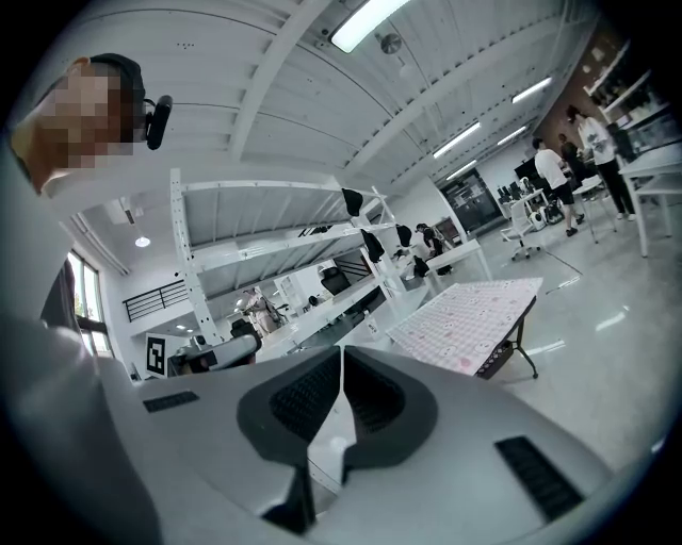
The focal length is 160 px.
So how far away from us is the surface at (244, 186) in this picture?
75.7 cm.
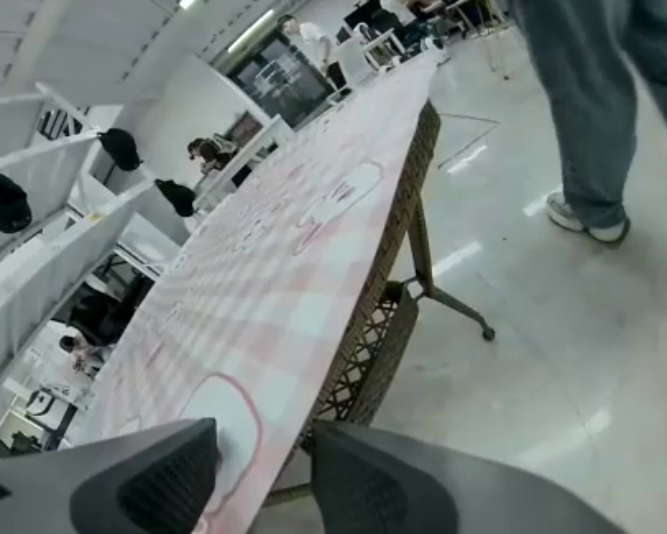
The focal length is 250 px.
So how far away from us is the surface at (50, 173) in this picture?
65.7 cm.
